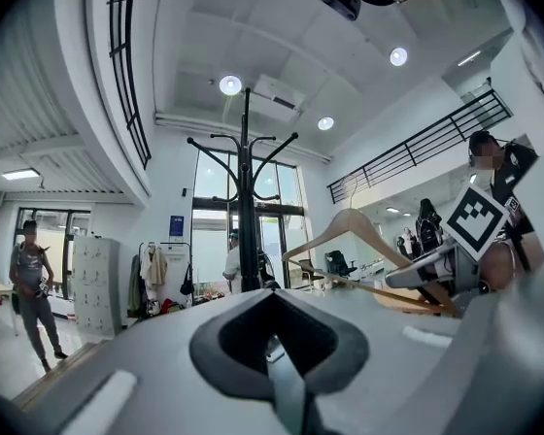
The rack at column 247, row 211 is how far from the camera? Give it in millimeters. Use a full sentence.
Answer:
The range from the camera to the rack at column 247, row 211 is 453mm.
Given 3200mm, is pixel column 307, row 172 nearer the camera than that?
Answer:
No
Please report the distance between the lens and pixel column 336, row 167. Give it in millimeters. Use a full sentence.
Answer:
Pixel column 336, row 167 sits 5059mm from the camera.
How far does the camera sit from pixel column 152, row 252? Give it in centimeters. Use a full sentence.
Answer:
Pixel column 152, row 252 sits 228cm from the camera.
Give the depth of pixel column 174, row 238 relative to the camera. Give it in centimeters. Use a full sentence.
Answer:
Seen from the camera, pixel column 174, row 238 lies at a depth of 282cm.
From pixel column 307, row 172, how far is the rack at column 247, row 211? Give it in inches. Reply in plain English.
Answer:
Straight-line distance, pixel column 307, row 172 to the rack at column 247, row 211: 204in.
